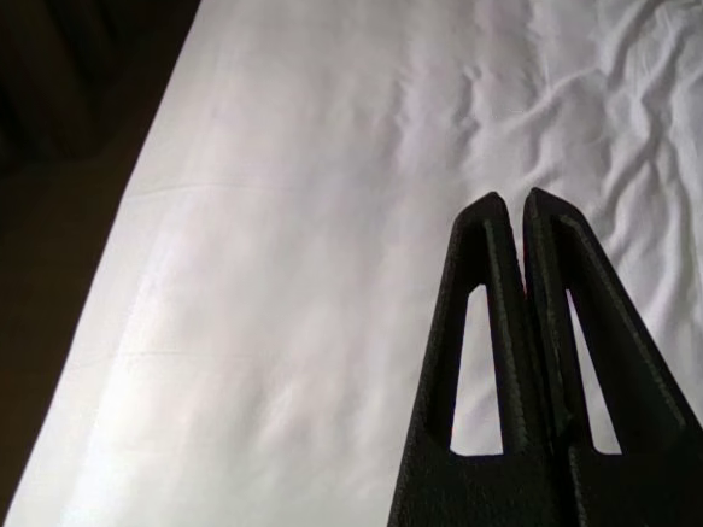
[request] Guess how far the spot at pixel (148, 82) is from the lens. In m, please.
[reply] 1.562 m.
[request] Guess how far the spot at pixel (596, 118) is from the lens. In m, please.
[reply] 0.693 m.
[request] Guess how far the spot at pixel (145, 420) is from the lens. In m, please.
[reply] 0.551 m.
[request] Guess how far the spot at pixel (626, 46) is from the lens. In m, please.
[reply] 0.747 m.
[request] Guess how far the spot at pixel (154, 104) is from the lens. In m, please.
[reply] 1.530 m.
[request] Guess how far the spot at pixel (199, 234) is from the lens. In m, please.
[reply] 0.643 m.
